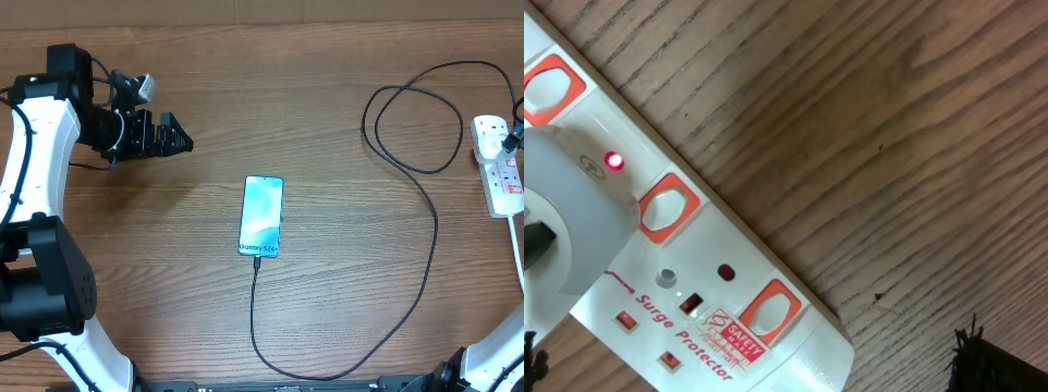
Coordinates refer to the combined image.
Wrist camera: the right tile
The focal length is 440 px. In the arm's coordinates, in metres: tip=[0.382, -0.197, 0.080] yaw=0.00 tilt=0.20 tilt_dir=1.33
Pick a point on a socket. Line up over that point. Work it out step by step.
Socket: at (720, 302)
Where the gripper would land: (737, 254)
Error right in the image ~ -0.006 m
Error up in the image ~ -0.017 m
Image right, in the arm's axes = (cos(yaw), sin(yaw)) = (cos(0.00), sin(0.00)) = (1.000, 0.000)
Image up, in the arm's axes = (-sin(yaw), cos(yaw)) = (0.000, 1.000)
Move = error right * image right + error up * image up = -0.006 * (1.000, 0.000) + (-0.017) * (0.000, 1.000) = (-0.006, -0.017) m
Goal = tip + move = (0.382, -0.197) + (-0.006, -0.017) = (0.376, -0.214) m
Distance to move = sqrt((-0.006)**2 + (-0.017)**2) = 0.018 m
Already lined up (within 0.02 m)? 0.018 < 0.02, so yes
